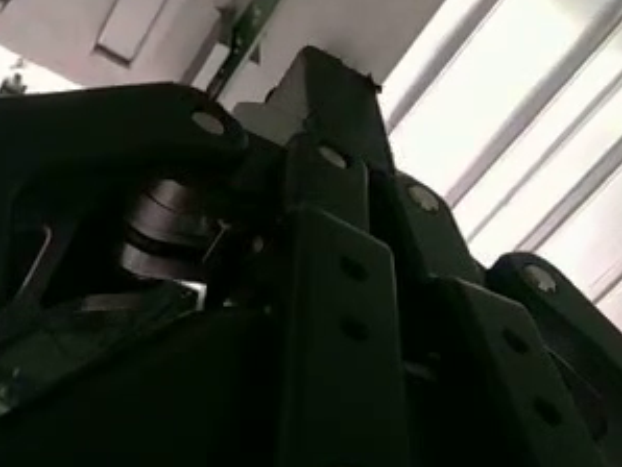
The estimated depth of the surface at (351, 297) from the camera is 9.2 cm.
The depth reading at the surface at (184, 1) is 24.8 cm.
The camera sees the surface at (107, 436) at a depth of 7.1 cm.
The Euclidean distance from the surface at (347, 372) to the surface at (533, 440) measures 1.9 cm.
